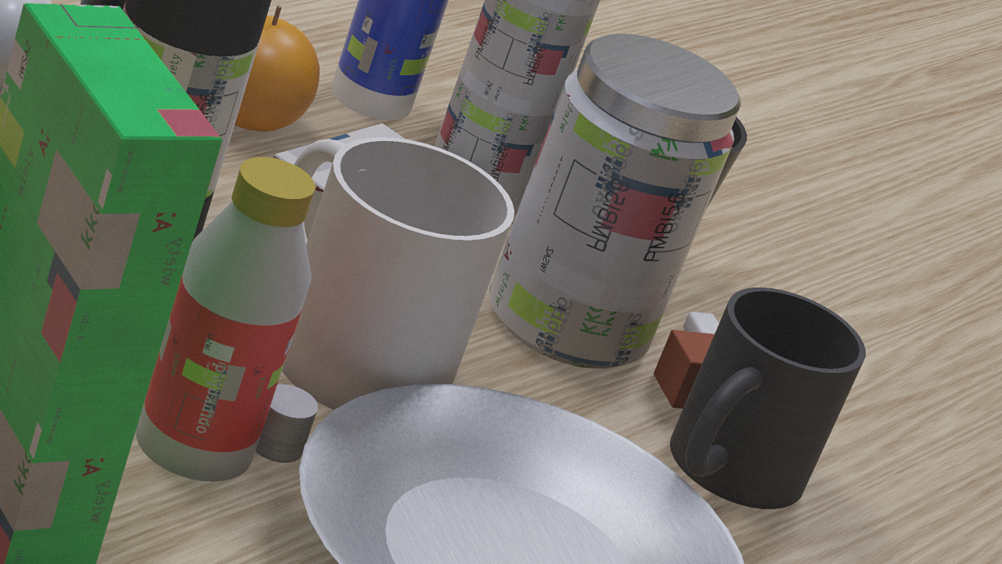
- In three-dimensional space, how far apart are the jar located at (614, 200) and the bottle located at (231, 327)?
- Estimated: 226 millimeters.
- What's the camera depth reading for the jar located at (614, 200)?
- The depth is 1166 millimeters.
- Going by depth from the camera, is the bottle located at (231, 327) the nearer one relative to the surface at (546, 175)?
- yes
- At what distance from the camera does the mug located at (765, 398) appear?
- Roughly 1133 millimeters.
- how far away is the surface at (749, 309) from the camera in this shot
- 1175 millimeters from the camera.
